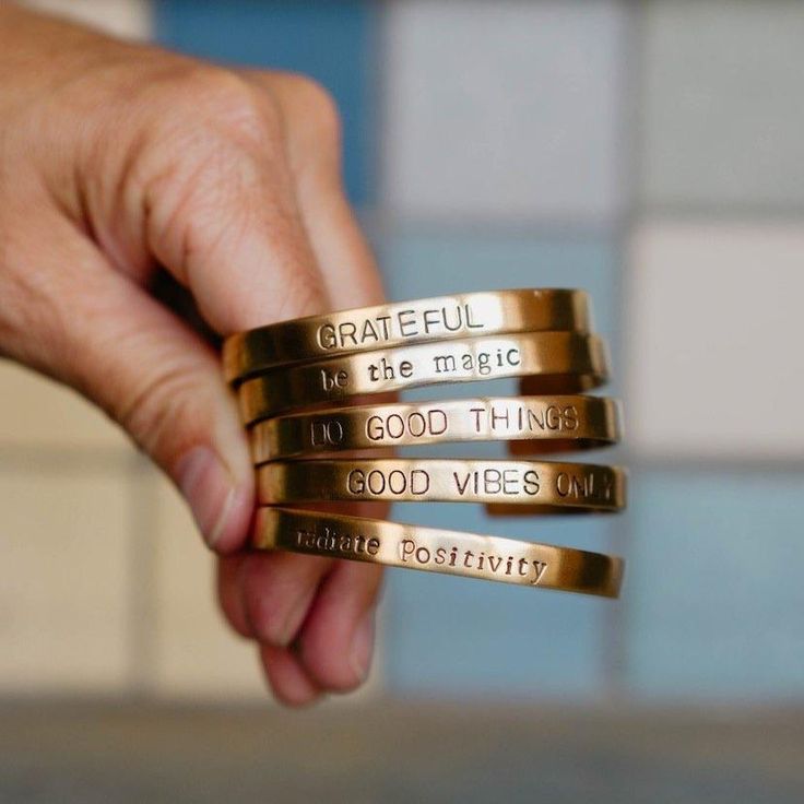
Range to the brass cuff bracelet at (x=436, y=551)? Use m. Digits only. 0.287
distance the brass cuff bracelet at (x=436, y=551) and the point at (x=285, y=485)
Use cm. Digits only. 2.8
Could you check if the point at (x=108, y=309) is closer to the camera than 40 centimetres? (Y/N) Y
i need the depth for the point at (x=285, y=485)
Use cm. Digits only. 29.6
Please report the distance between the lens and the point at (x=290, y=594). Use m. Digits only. 0.319
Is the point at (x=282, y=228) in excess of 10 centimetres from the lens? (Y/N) Y
